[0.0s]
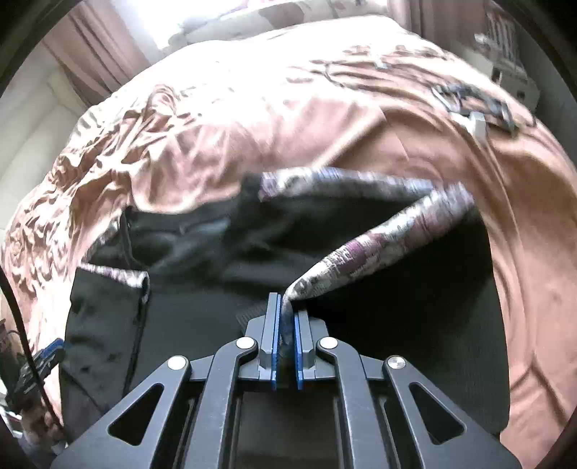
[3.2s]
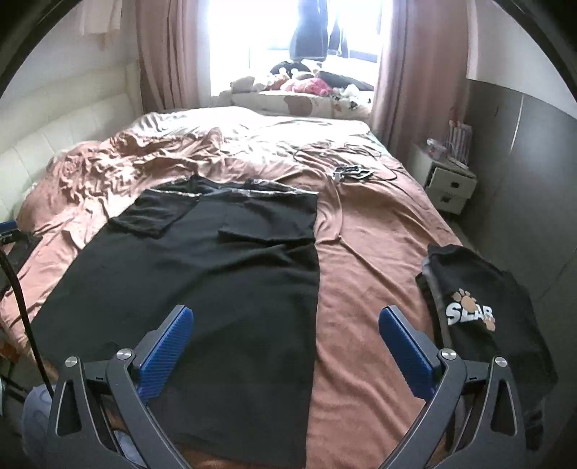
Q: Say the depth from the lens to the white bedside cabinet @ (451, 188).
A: 118.3 centimetres.
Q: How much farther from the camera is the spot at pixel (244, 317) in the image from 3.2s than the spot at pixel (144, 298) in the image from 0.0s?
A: 12.0 centimetres.
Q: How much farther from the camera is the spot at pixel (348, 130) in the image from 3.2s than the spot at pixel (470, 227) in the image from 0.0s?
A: 105.8 centimetres.
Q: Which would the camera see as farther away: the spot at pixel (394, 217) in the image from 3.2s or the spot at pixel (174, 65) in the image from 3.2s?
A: The spot at pixel (174, 65) in the image from 3.2s.
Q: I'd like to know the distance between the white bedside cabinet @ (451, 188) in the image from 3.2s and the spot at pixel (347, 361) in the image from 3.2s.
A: 144.8 centimetres.
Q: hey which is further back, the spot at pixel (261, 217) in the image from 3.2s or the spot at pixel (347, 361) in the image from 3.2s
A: The spot at pixel (261, 217) in the image from 3.2s.
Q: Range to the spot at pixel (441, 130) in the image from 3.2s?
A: 124.1 centimetres.
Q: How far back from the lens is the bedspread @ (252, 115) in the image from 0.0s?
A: 25.1 centimetres.
